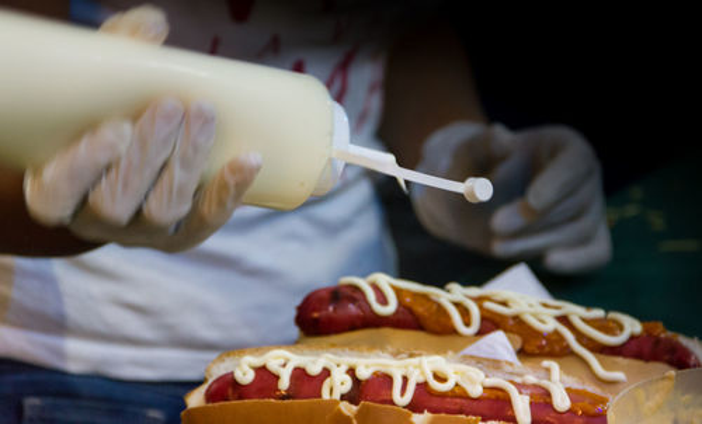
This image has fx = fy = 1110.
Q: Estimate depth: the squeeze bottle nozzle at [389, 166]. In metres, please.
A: 0.472
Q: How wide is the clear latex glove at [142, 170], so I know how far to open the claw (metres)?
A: 0.101
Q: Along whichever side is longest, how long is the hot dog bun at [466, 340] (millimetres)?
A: 201
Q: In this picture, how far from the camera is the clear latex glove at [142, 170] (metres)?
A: 0.471
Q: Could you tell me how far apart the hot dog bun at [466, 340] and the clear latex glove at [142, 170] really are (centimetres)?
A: 21.4
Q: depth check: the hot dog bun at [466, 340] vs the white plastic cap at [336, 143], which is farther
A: hot dog bun
